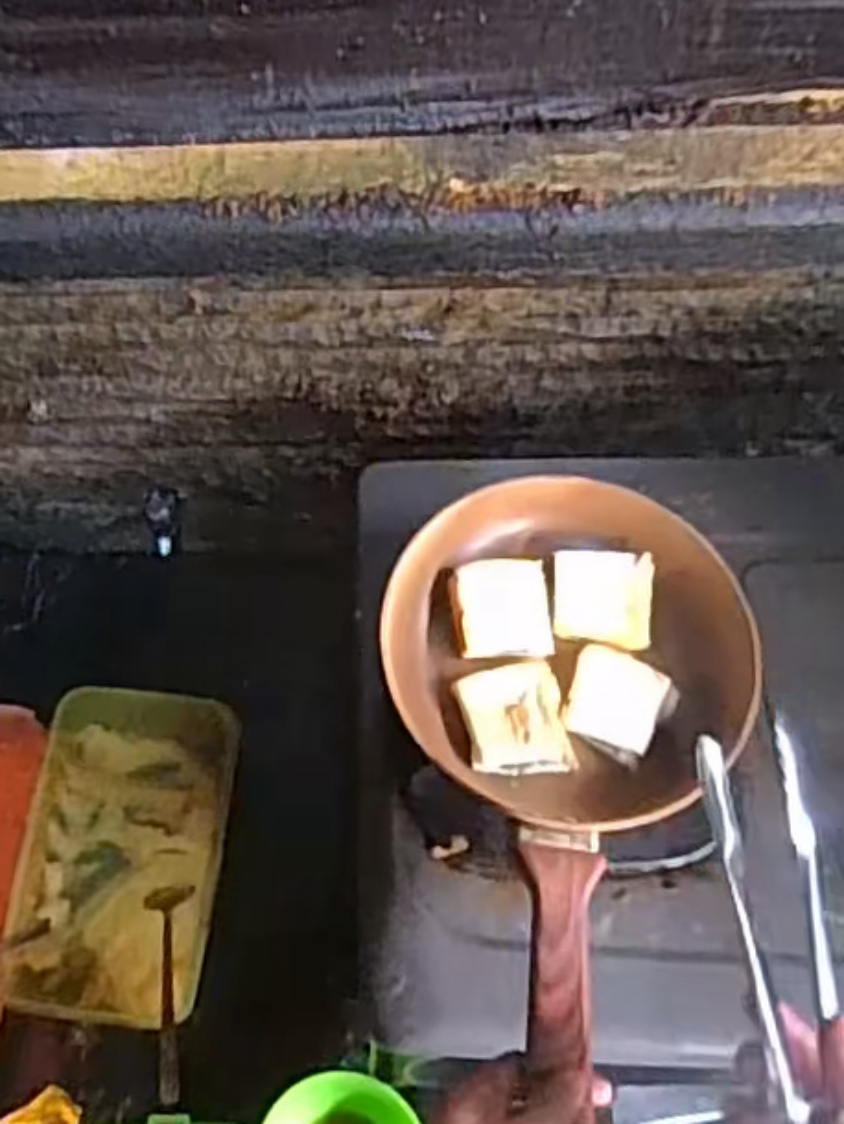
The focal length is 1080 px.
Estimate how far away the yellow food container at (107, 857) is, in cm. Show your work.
Edges: (154, 691), (94, 1025)
Actual size ≈ 25.1 cm
Size in the image = √((154 - 94)² + (1025 - 691)²) = 339 px
Depth = focal length × actual size / size in the image = 1080 × 25.1 / 339 = 80.0 cm
